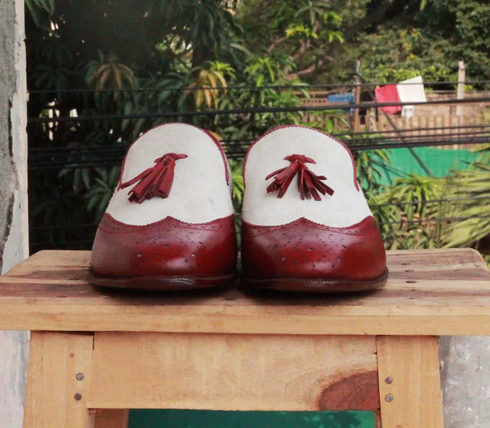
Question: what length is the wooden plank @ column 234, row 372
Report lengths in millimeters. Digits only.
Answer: 203

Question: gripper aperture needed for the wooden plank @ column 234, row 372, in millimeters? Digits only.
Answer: 54

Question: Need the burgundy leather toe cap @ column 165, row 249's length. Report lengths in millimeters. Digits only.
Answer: 102

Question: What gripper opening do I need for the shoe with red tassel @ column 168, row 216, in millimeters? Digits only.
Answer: 95

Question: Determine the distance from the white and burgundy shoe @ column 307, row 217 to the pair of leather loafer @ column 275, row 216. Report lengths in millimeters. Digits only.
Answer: 26

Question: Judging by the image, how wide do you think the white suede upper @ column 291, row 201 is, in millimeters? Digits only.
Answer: 95

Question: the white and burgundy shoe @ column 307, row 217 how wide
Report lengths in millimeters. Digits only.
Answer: 95

